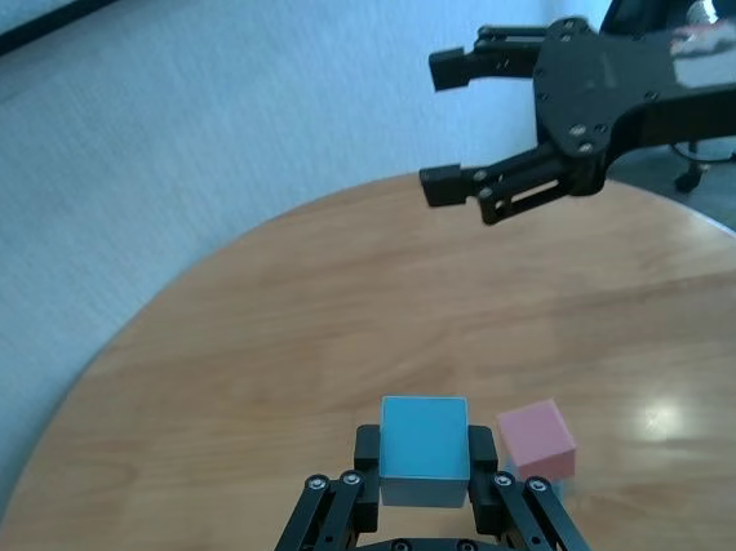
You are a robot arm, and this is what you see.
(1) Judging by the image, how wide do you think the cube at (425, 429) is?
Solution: About 28 mm
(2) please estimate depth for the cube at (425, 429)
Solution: About 170 mm
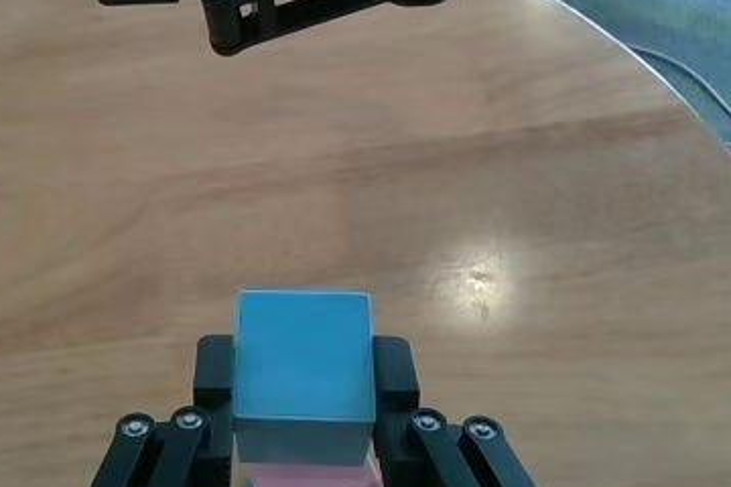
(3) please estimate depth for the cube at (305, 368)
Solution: About 165 mm
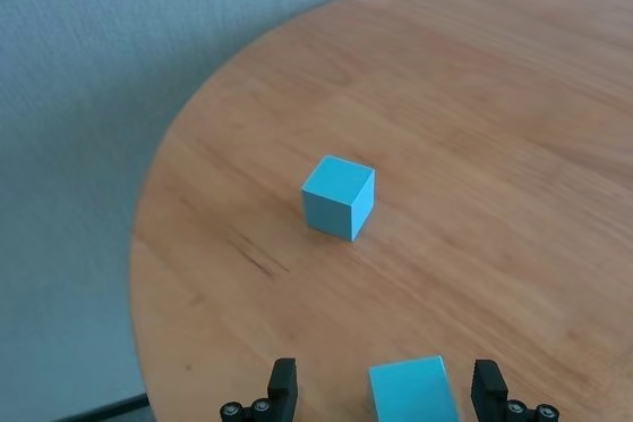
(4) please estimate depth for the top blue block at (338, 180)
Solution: About 239 mm
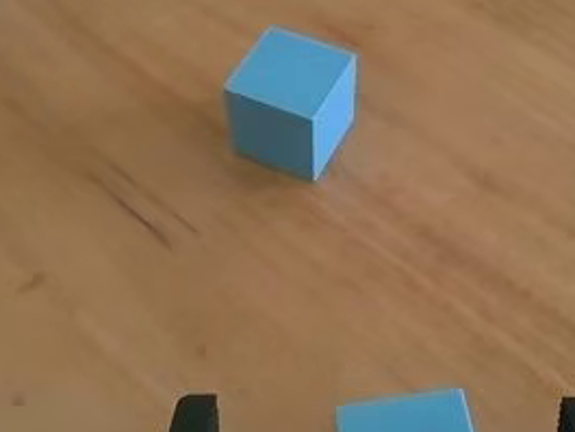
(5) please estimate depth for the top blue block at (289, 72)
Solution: About 256 mm
